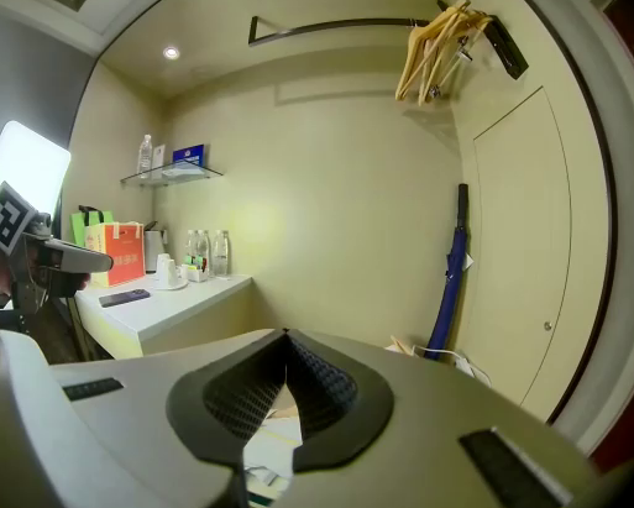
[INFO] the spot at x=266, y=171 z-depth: 76.5 cm
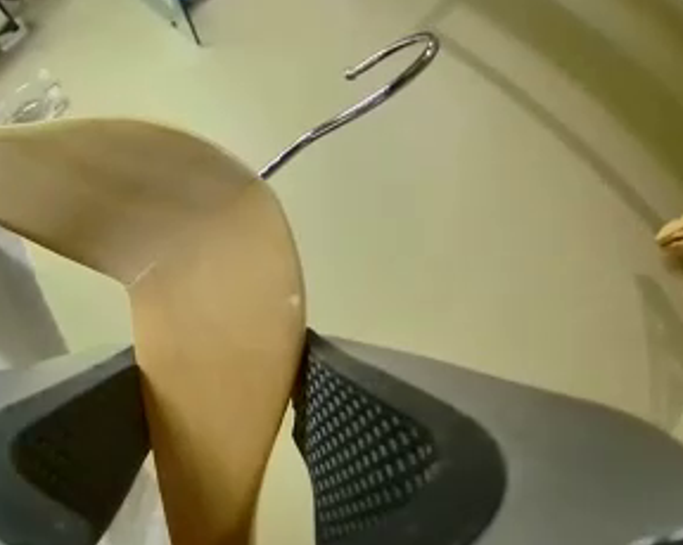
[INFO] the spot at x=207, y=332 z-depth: 10.0 cm
